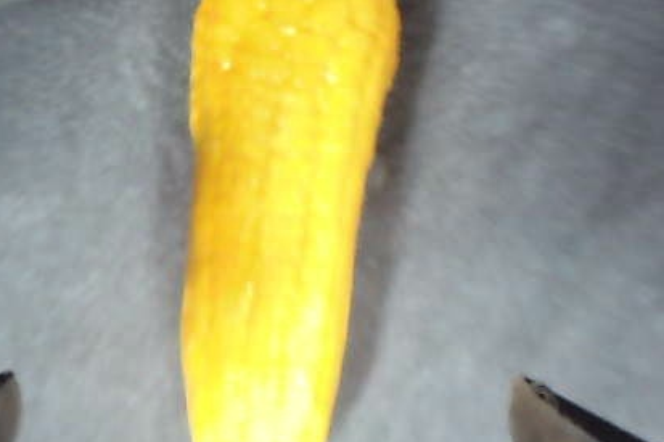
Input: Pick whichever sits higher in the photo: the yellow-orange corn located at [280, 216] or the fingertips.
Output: the yellow-orange corn located at [280, 216]
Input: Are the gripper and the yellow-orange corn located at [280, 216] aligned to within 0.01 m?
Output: no
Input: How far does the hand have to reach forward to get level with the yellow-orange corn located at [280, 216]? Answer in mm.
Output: approx. 24 mm
